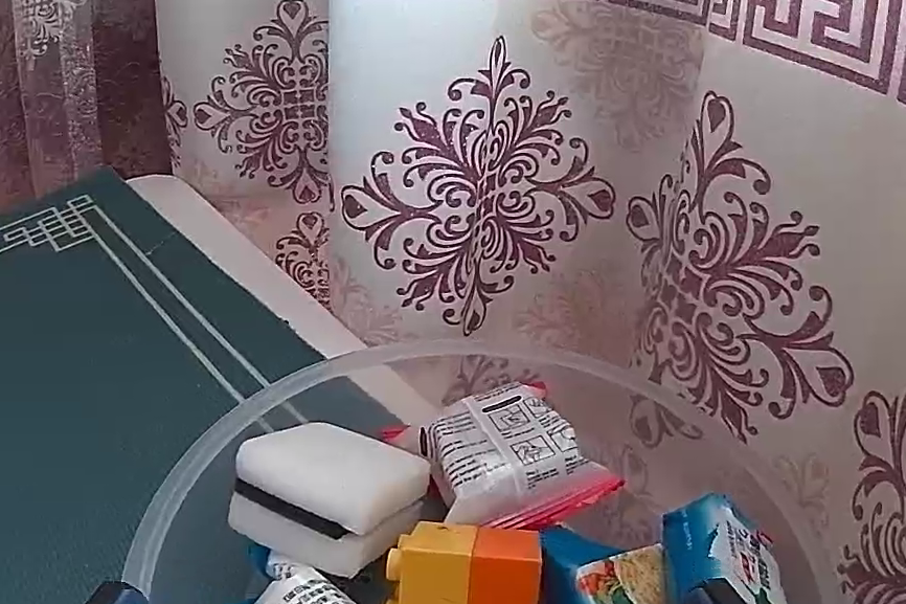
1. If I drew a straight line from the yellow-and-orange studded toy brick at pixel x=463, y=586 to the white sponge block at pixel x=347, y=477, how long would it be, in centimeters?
~4.4 centimeters
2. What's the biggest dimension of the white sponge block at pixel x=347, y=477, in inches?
~2.1 inches
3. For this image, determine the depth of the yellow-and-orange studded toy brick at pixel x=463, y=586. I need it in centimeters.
~16.9 centimeters
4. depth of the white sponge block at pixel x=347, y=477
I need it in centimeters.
~17.6 centimeters
